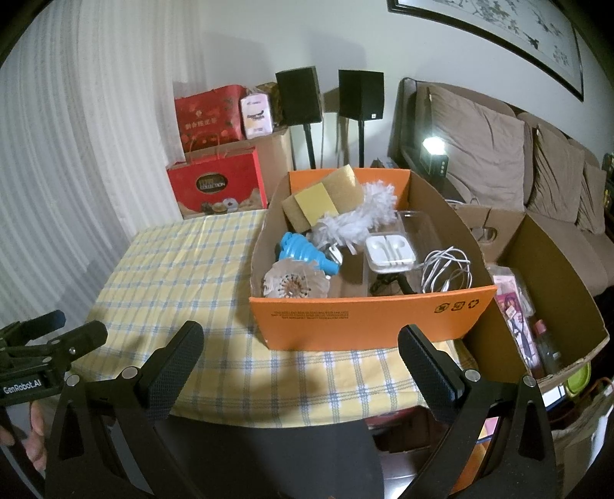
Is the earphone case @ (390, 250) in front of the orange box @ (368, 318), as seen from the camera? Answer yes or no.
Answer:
No.
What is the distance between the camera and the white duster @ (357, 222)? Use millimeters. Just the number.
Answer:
322
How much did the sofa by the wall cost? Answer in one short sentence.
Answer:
I can't tell from the photo how much the sofa cost.
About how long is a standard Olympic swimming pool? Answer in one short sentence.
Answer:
An Olympic swimming pool is 50 metres long.
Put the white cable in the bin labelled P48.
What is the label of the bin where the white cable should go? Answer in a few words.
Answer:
Bin P48
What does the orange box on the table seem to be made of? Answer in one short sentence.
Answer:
It seems to be made of cardboard.
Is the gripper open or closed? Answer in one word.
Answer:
Open
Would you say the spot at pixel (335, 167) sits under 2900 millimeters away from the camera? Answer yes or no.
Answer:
Yes.
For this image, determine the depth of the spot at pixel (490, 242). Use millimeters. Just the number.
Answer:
388
